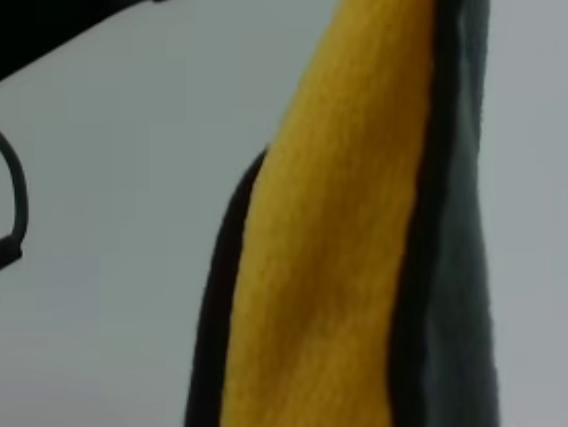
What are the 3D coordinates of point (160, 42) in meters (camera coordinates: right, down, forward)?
(-0.072, -0.101, 0.725)

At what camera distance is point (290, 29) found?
75.2 cm

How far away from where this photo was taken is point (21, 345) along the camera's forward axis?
2.479ft

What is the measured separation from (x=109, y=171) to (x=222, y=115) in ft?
0.249

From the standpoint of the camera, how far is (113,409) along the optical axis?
78.7cm

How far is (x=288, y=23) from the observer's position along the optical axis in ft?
2.462

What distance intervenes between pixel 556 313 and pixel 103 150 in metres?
0.289

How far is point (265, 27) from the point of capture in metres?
0.745

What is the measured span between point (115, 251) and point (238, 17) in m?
0.161

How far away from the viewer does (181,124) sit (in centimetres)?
74.5

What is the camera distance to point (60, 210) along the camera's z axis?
2.419 feet

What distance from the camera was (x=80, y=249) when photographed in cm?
75.3

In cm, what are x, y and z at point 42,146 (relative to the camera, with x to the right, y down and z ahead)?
(-14.2, -3.9, 72.5)

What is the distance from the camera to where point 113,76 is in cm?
72.2

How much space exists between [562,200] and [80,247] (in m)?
0.292

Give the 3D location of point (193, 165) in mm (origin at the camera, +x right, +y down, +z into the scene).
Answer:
(-55, -29, 754)

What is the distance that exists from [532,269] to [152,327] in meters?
0.238

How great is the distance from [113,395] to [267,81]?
0.721 ft
